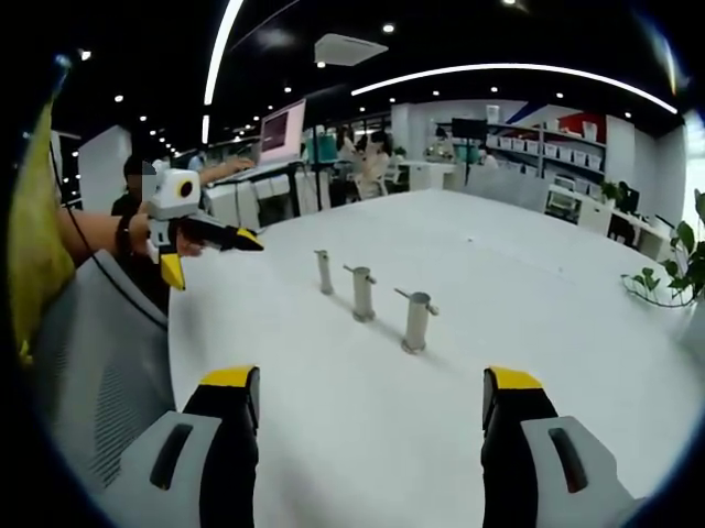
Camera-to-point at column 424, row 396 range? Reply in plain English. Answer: It's roughly 177 millimetres from the lens.
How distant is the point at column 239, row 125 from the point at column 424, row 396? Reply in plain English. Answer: That's roughly 6292 millimetres.
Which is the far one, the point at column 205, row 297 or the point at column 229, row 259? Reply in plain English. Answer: The point at column 229, row 259 is the more distant one.
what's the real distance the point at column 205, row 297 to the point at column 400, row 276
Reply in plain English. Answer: 325 millimetres or so.
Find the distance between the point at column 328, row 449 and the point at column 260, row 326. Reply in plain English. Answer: 178 millimetres or so.
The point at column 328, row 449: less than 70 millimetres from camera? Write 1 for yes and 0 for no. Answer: 0
